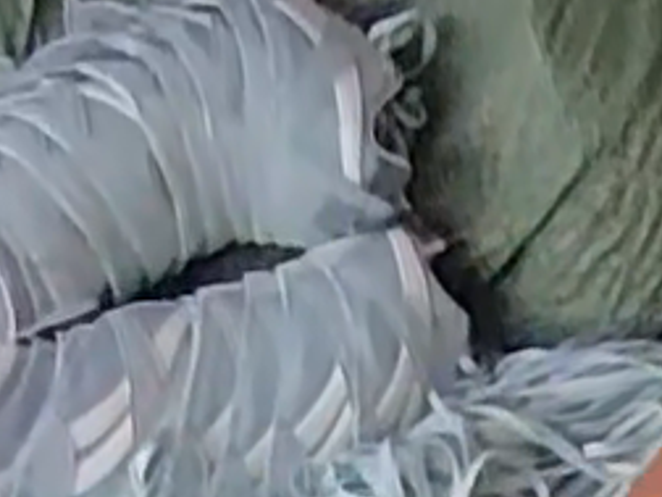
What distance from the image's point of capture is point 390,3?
1011 millimetres

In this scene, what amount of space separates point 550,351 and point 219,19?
11.04 inches

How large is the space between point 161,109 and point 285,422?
7.84 inches

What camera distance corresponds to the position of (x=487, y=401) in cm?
91.5

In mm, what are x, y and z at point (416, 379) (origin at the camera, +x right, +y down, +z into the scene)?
(50, 78, 930)

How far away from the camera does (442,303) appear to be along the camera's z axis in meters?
0.945

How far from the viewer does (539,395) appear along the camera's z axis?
35.92 inches

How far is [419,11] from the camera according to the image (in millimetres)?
971

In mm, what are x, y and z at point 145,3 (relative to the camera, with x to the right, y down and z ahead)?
(-115, -152, 987)

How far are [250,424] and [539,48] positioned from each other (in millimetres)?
287

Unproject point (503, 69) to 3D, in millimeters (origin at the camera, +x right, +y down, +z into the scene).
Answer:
(105, -109, 972)

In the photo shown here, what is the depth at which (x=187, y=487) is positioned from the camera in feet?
2.951

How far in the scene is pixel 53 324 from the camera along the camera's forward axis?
3.150 feet

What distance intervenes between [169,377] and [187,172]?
0.416 ft

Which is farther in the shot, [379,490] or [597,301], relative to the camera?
[597,301]

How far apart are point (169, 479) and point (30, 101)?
0.251 m

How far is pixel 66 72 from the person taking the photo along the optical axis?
97.6cm

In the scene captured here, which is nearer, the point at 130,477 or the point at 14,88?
the point at 130,477

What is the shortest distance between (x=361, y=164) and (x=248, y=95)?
0.078 metres

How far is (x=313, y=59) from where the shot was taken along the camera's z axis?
3.108 ft

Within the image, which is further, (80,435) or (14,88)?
(14,88)
